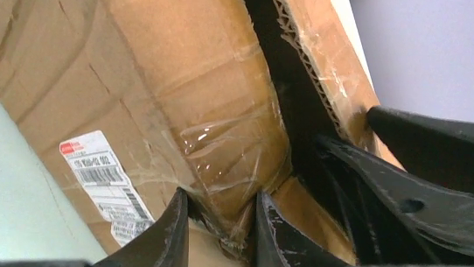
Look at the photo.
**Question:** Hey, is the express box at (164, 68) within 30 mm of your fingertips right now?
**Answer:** nope

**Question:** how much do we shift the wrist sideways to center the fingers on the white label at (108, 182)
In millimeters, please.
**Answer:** To be in line with the white label at (108, 182), the fingertips should slide 64 mm left.

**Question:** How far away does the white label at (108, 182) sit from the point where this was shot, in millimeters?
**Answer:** The camera sees the white label at (108, 182) at a depth of 191 mm.

